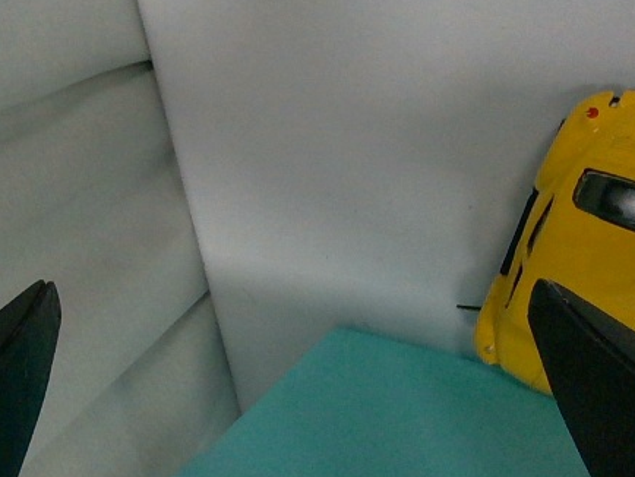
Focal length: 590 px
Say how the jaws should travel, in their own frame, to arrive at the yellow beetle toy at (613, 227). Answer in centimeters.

Shift 9.1cm to the right, 2.2cm down and 4.6cm forward.

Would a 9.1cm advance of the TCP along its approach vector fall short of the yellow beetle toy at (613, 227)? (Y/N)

N

